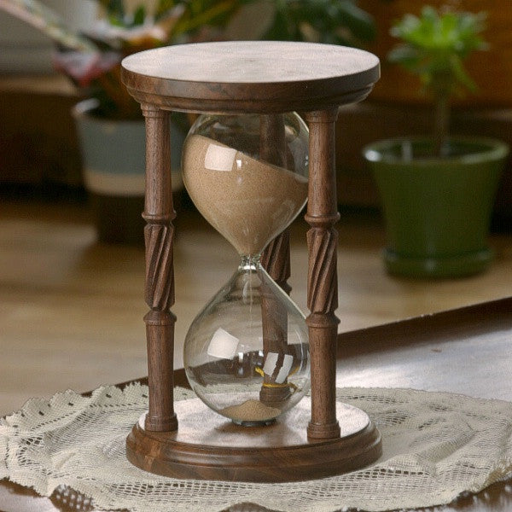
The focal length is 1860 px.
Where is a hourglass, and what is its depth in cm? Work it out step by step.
Location: (256, 301)
Endpoints: (246, 42), (249, 479)
Span in the image = sqrt((249 - 246)**2 + (479 - 42)**2) = 437 px
Real span ~ 28.5 cm
Distance from the camera = focal length * real span / span in the image = 1860 * 28.5 / 437 = 121.3 cm
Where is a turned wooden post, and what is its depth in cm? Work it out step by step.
Location: (323, 274)
Endpoints: (321, 110), (323, 438)
Span in the image = sqrt((323 - 321)**2 + (438 - 110)**2) = 328 px
Real span ~ 21.1 cm
Distance from the camera = focal length * real span / span in the image = 1860 * 21.1 / 328 = 119.7 cm
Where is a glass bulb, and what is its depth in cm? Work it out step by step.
Location: (249, 303)
Endpoints: (247, 116), (249, 423)
Span in the image = sqrt((249 - 247)**2 + (423 - 116)**2) = 307 px
Real span ~ 20.4 cm
Distance from the camera = focal length * real span / span in the image = 1860 * 20.4 / 307 = 123.6 cm
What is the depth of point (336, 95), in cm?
117.0
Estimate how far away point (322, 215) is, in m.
1.190
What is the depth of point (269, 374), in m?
1.243
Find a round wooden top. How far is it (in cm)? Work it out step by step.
Location: (250, 77)
Endpoints: (125, 77), (378, 74)
Span in the image = sqrt((378 - 125)**2 + (77 - 74)**2) = 253 px
Real span ~ 16.0 cm
Distance from the camera = focal length * real span / span in the image = 1860 * 16.0 / 253 = 117.6 cm
